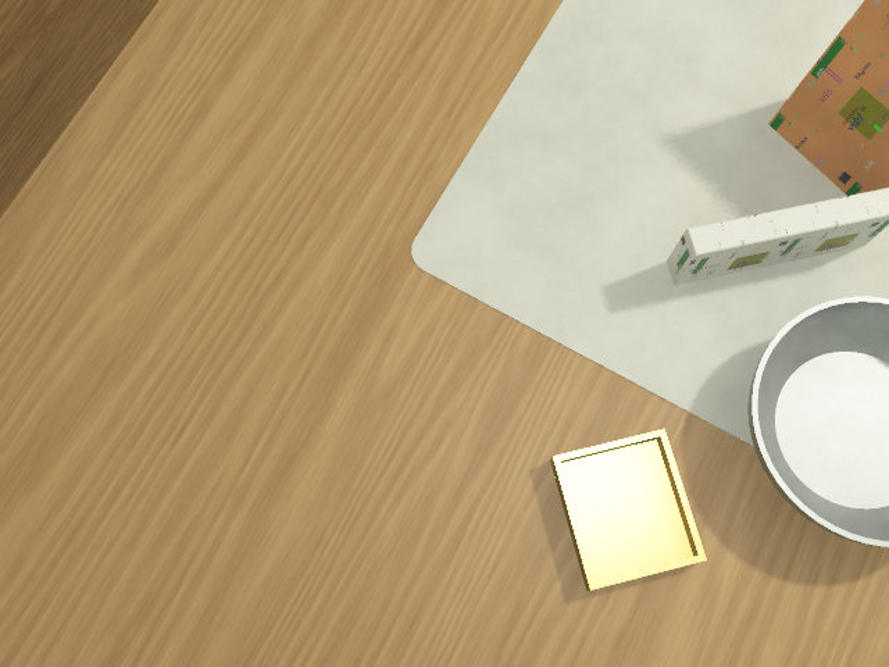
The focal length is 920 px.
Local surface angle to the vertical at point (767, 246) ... 1°
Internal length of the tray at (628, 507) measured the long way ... 7.1 centimetres
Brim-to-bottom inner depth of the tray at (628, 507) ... 1.1 centimetres
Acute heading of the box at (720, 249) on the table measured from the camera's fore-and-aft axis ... 77°
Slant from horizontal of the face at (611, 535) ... 0°
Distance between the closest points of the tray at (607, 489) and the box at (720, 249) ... 9.7 centimetres
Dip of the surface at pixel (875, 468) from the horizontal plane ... 0°
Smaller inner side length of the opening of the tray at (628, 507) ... 6.2 centimetres
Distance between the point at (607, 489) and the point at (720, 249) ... 15.8 centimetres
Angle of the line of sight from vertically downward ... 17°
